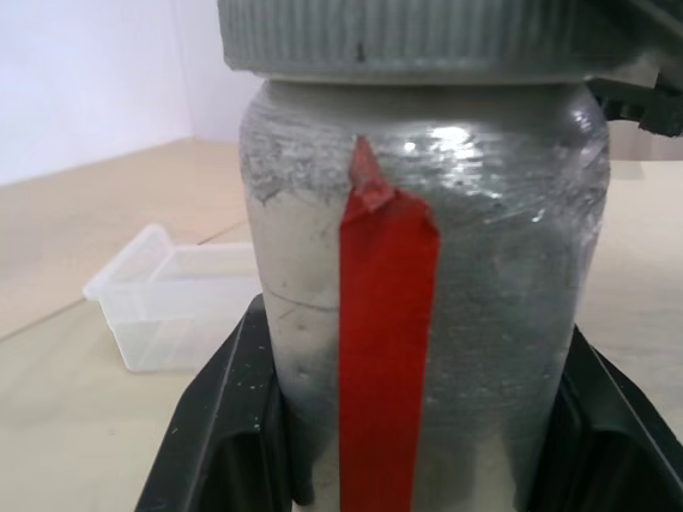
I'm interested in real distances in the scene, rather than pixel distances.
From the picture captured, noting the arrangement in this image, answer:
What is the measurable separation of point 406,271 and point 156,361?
0.199m

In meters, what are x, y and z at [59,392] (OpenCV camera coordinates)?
(-0.127, 0.062, 0.210)

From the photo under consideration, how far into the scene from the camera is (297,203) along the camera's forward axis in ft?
0.186

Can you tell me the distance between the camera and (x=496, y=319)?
54 millimetres

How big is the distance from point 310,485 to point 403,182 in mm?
46

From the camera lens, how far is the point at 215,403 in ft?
0.202

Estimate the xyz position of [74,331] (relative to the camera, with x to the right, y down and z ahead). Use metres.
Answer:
(-0.147, 0.042, 0.259)

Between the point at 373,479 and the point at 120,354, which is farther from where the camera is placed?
the point at 120,354

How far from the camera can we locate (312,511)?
0.071m

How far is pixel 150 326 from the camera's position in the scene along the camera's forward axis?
8.53 inches

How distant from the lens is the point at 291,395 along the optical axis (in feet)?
0.209

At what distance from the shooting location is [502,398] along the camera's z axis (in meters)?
0.057

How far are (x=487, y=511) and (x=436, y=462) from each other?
1.4 cm

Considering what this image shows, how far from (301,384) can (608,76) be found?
54 millimetres

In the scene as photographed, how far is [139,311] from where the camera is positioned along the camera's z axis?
21.3 cm

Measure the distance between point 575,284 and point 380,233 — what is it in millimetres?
25

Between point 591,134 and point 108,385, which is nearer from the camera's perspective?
point 591,134

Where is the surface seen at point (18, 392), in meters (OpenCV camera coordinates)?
(-0.146, 0.062, 0.211)

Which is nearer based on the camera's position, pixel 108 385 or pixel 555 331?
pixel 555 331

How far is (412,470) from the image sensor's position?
0.060m

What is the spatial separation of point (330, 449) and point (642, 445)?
0.129 feet
